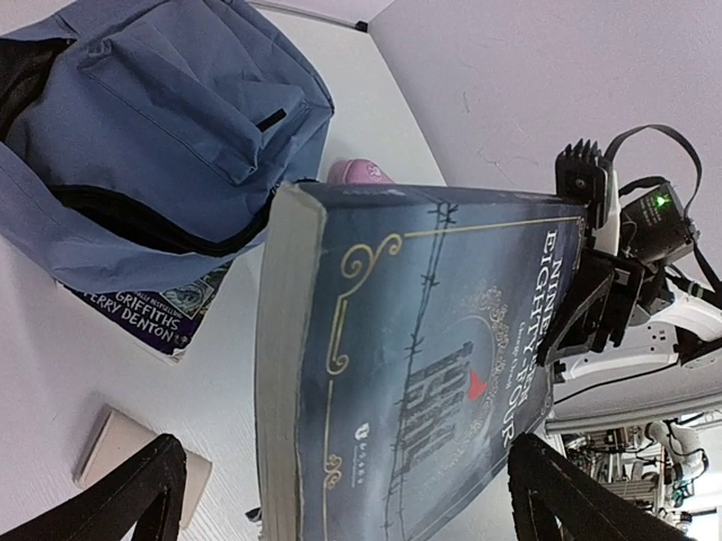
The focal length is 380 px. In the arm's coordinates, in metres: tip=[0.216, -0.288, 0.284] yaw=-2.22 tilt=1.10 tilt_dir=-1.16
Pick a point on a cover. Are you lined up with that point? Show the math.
Cover: pixel (437, 298)
Spot straight below the gripper: (348, 457)
Offset right in the picture ≈ 0.012 m
Offset up in the picture ≈ 0.043 m
Picture right, in the arm's axes = (cos(yaw), sin(yaw)) = (cos(-2.22), sin(-2.22)) = (-0.605, -0.797)
Picture up, in the arm's axes = (-sin(yaw), cos(yaw)) = (0.797, -0.605)
Move = offset right * picture right + offset up * picture up = 0.012 * (-0.605, -0.797) + 0.043 * (0.797, -0.605) = (0.027, -0.036) m
New position = tip + move = (0.216, -0.288) + (0.027, -0.036) = (0.243, -0.324) m
Length of the move = sqrt(0.027^2 + (-0.036)^2) = 0.045 m
Lined up (within 0.02 m)? 0.045 >= 0.02, so no
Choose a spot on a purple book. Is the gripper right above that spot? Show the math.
Purple book: pixel (164, 320)
Spot straight below the gripper: (348, 457)
Offset right in the picture ≈ 0.011 m (as if seen from straight overhead; perspective puts the point's pixel left of the landing spot)
Offset up in the picture ≈ 0.093 m
Picture right, in the arm's axes = (cos(yaw), sin(yaw)) = (cos(-2.22), sin(-2.22)) = (-0.605, -0.797)
Picture up, in the arm's axes = (-sin(yaw), cos(yaw)) = (0.797, -0.605)
Move = offset right * picture right + offset up * picture up = 0.011 * (-0.605, -0.797) + 0.093 * (0.797, -0.605) = (0.067, -0.065) m
New position = tip + move = (0.216, -0.288) + (0.067, -0.065) = (0.283, -0.353) m
Length of the move = sqrt(0.067^2 + (-0.065)^2) = 0.093 m
Lined up (within 0.02 m)? 0.093 >= 0.02, so no
